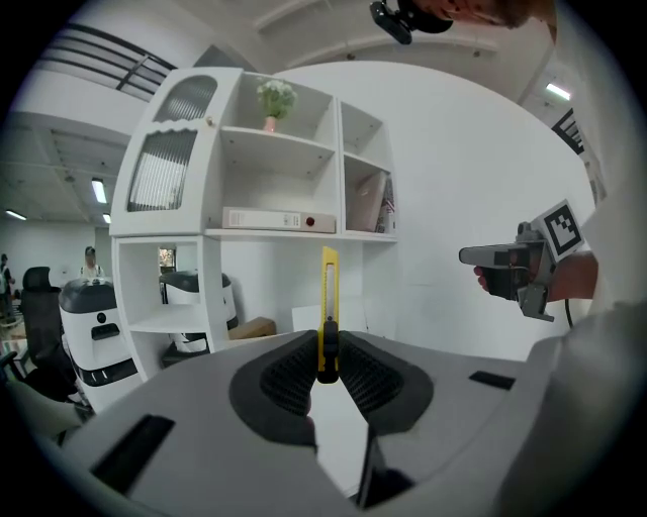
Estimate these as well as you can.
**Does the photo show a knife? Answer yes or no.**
yes

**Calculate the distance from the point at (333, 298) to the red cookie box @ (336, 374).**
not in frame

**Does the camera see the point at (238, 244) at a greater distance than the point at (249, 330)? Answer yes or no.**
yes

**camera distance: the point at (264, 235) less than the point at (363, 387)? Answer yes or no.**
no

